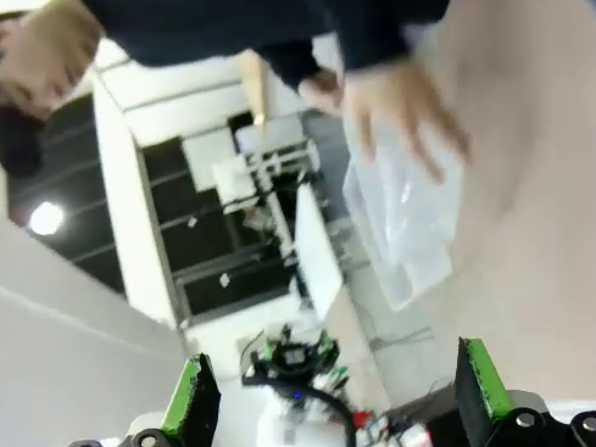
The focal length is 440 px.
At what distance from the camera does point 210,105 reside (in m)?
4.682

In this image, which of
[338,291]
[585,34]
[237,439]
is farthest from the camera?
[237,439]

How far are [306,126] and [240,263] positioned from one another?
1.652m

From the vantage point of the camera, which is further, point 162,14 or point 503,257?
point 503,257

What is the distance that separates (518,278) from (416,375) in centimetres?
150.9

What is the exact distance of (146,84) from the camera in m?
4.166

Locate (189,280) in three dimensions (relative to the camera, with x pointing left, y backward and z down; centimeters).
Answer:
(120.4, -477.4, 62.2)

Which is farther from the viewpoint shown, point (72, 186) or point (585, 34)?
point (72, 186)

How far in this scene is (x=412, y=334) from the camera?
79.13 inches

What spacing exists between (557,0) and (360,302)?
5.819 feet

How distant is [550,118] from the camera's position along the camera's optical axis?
46.5cm

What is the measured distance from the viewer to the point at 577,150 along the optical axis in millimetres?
435

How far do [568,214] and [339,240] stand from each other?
66.19 inches

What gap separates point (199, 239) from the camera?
4846mm

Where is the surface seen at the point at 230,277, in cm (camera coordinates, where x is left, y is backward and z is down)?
(74.0, -480.9, 58.4)

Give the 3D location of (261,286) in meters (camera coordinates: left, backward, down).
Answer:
(0.405, -4.826, 0.693)

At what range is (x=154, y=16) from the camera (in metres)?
0.555

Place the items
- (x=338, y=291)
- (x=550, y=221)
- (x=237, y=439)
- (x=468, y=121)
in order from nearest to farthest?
(x=550, y=221) → (x=468, y=121) → (x=338, y=291) → (x=237, y=439)

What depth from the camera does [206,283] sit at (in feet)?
15.706

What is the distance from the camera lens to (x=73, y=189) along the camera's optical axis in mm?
4797

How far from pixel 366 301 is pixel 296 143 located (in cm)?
278.0

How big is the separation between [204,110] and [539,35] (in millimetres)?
4595

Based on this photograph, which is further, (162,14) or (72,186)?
(72,186)
